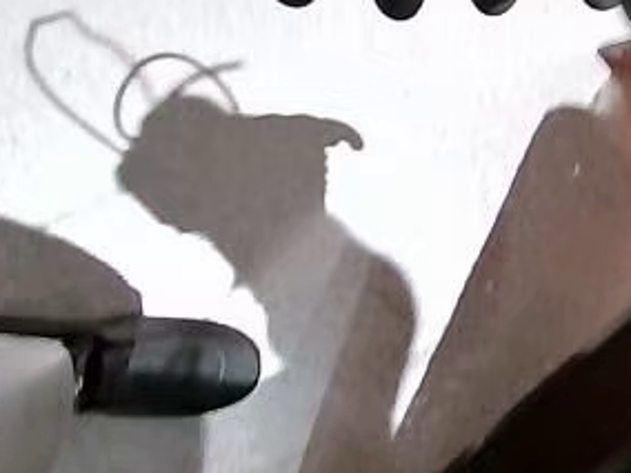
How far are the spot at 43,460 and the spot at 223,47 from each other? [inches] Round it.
13 in

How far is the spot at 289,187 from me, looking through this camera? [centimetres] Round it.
57 cm

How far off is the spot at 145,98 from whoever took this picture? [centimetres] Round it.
55 cm

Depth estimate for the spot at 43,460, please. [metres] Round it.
0.36 m

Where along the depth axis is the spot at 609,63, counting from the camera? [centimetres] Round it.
61 cm

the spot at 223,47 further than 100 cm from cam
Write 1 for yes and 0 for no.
0

